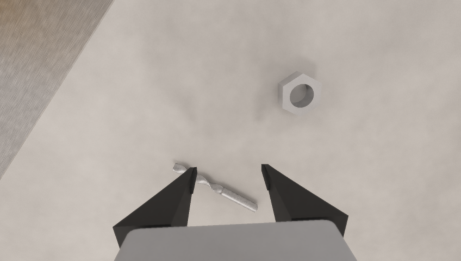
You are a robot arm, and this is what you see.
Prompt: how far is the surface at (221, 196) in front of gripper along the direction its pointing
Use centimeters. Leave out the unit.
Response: 3.9

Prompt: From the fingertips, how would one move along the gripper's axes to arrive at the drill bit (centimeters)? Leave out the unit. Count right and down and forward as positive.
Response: -0.9, +4.8, +3.2

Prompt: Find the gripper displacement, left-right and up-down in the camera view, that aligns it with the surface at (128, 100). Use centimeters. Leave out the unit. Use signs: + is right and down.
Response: -9.1, -4.9

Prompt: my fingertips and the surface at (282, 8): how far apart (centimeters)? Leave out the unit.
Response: 13.5

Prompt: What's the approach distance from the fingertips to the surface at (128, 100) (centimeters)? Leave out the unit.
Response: 3.9

